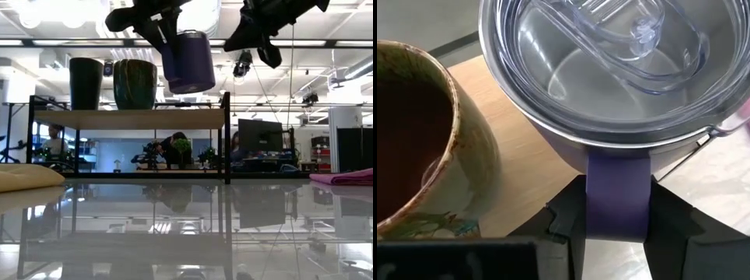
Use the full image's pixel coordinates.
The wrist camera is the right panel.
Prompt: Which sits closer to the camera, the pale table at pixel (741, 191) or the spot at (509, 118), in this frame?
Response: spot at (509, 118)

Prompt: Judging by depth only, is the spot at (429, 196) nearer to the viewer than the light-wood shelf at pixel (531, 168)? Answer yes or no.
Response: Yes

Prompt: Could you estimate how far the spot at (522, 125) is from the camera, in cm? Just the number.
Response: 24.1

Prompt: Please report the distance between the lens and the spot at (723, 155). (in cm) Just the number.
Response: 36.4

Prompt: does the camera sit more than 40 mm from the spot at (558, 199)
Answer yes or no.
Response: Yes

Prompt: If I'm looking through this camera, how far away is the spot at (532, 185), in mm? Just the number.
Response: 218

